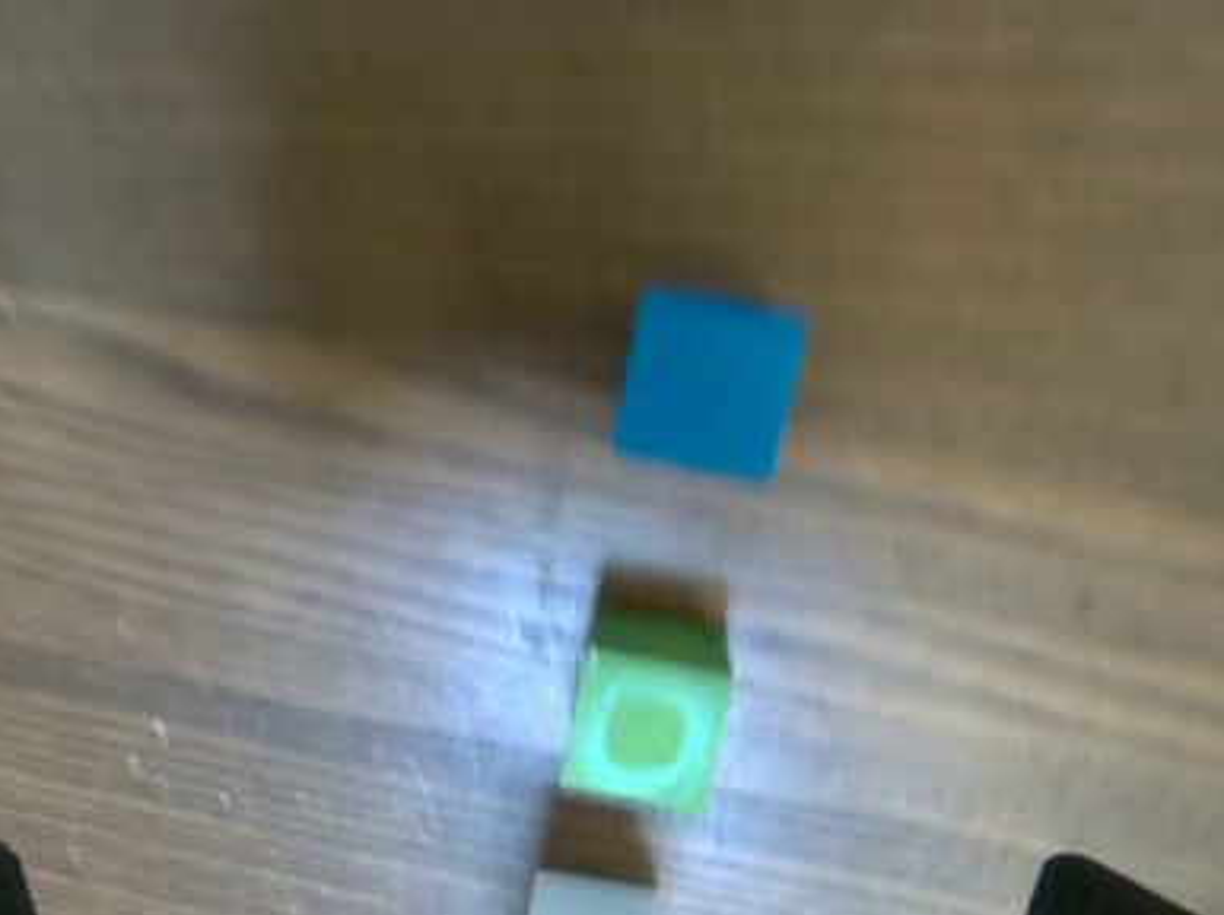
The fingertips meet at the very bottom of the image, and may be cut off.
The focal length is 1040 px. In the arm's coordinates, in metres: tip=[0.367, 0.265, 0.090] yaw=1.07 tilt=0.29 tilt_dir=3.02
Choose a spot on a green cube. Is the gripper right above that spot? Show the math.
Green cube: at (656, 668)
Spot straight below the gripper: (580, 650)
Error right in the image ≈ 0.013 m
Error up in the image ≈ -0.002 m
Image right, in the arm's axes = (cos(yaw), sin(yaw)) = (cos(1.07), sin(1.07)) = (0.480, 0.877)
Image up, in the arm's axes = (-sin(yaw), cos(yaw)) = (-0.877, 0.480)
Move = error right * image right + error up * image up = 0.013 * (0.480, 0.877) + (-0.002) * (-0.877, 0.480) = (0.008, 0.010) m
New position = tip + move = (0.367, 0.265) + (0.008, 0.010) = (0.375, 0.275) m
Distance to move = sqrt(0.008^2 + 0.010^2) = 0.013 m
Lined up (within 0.02 m)? 0.013 < 0.02, so yes
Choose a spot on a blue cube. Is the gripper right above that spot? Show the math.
Blue cube: at (720, 347)
Spot straight below the gripper: (580, 650)
Error right in the image ≈ 0.021 m
Error up in the image ≈ 0.051 m
Image right, in the arm's axes = (cos(yaw), sin(yaw)) = (cos(1.07), sin(1.07)) = (0.480, 0.877)
Image up, in the arm's axes = (-sin(yaw), cos(yaw)) = (-0.877, 0.480)
Move = error right * image right + error up * image up = 0.021 * (0.480, 0.877) + 0.051 * (-0.877, 0.480) = (-0.035, 0.043) m
New position = tip + move = (0.367, 0.265) + (-0.035, 0.043) = (0.332, 0.308) m
Distance to move = sqrt((-0.035)^2 + 0.043^2) = 0.055 m
Lined up (within 0.02 m)? 0.055 >= 0.02, so no
